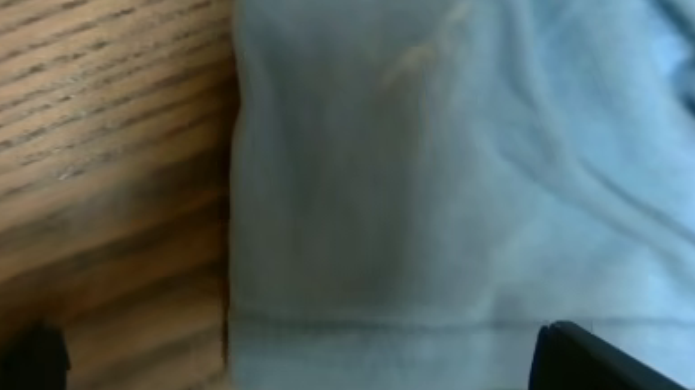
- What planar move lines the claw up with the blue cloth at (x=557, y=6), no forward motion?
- 4.8 centimetres to the right / 4.9 centimetres up
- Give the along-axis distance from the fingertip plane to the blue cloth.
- 3.6 centimetres
